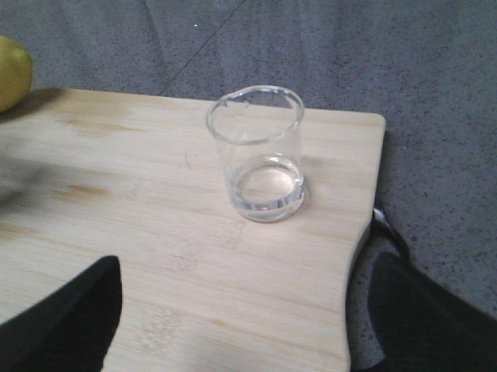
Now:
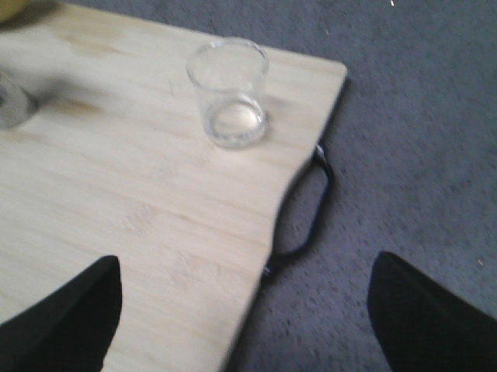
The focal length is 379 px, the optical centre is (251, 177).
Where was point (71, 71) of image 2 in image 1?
[73, 154]
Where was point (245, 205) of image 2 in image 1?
[298, 295]
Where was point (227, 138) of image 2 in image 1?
[261, 208]
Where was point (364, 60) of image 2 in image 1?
[400, 111]
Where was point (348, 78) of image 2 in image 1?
[386, 131]
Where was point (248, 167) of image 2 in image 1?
[293, 243]
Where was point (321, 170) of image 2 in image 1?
[385, 241]
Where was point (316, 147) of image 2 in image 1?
[373, 211]
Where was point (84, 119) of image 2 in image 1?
[87, 206]
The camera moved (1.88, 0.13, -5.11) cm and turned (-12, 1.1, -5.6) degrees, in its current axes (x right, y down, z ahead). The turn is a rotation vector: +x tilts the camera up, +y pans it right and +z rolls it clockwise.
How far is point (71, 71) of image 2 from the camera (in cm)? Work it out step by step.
In image 1: (73, 154)
Lens distortion: small
Corrected for the turn = (73, 154) rotated by (12, -1.1, 5.6) degrees = (64, 53)
Shift in y = 53 - 71 = -18 px
Pixels from centre = 53 - 177 = -124 px
Depth = (focal length · move down - pixels from centre · move ahead) / shift = (379 · 0.13 - (-124) · (-5.11)) / (-18) = (49.27 - 633.64) / (-18) = -584.37 / (-18) = 32.5 cm
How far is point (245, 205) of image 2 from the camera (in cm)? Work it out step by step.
In image 1: (298, 295)
Lens distortion: small
Corrected for the turn = (298, 295) rotated by (12, -1.1, 5.6) degrees = (281, 216)
Shift in x = 281 - 245 = 36 px
Pixels from centre = 281 - 251 = 30 px
Depth = (focal length · move right - pixels from centre · move ahead) / shift = (379 · 1.88 - 30 · (-5.11)) / 36 = (712.52 - (-153.3)) / 36 = 865.82 / 36 = 24.1 cm
